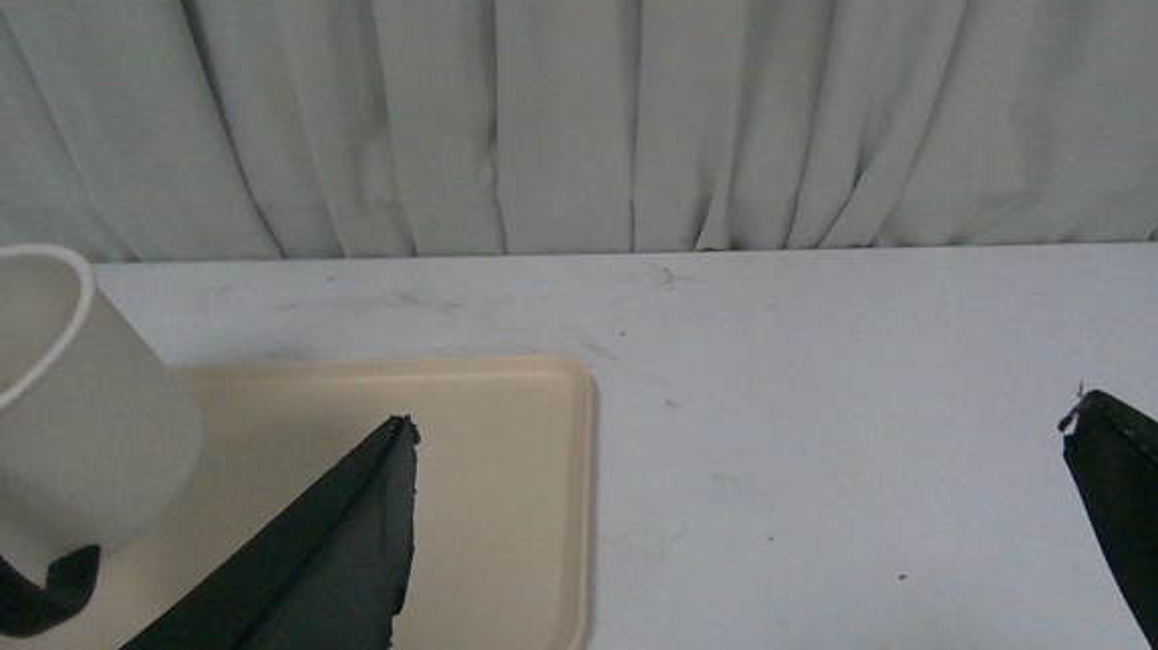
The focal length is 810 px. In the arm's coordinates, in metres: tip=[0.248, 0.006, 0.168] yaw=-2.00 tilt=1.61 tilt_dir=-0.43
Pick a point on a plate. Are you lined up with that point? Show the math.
Plate: pixel (506, 514)
Where the gripper would land if it went straight down: below the picture
Error right in the picture ≈ -0.084 m
Error up in the picture ≈ 0.225 m
Picture right, in the arm's axes = (cos(yaw), sin(yaw)) = (cos(-2.00), sin(-2.00)) = (-0.416, -0.909)
Picture up, in the arm's axes = (-sin(yaw), cos(yaw)) = (0.909, -0.416)
Move = error right * picture right + error up * picture up = -0.084 * (-0.416, -0.909) + 0.225 * (0.909, -0.416) = (0.239, -0.017) m
New position = tip + move = (0.248, 0.006) + (0.239, -0.017) = (0.487, -0.011) m
Distance to move = sqrt(0.239^2 + (-0.017)^2) = 0.240 m
Lined up (within 0.02 m)? 0.240 >= 0.02, so no
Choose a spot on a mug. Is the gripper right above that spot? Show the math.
Mug: pixel (81, 415)
Where the gripper would land if it went straight down: below the picture
Error right in the picture ≈ -0.209 m
Error up in the picture ≈ 0.142 m
Picture right, in the arm's axes = (cos(yaw), sin(yaw)) = (cos(-2.00), sin(-2.00)) = (-0.416, -0.909)
Picture up, in the arm's axes = (-sin(yaw), cos(yaw)) = (0.909, -0.416)
Move = error right * picture right + error up * picture up = -0.209 * (-0.416, -0.909) + 0.142 * (0.909, -0.416) = (0.216, 0.131) m
New position = tip + move = (0.248, 0.006) + (0.216, 0.131) = (0.464, 0.137) m
Distance to move = sqrt(0.216^2 + 0.131^2) = 0.253 m
Lined up (within 0.02 m)? 0.253 >= 0.02, so no
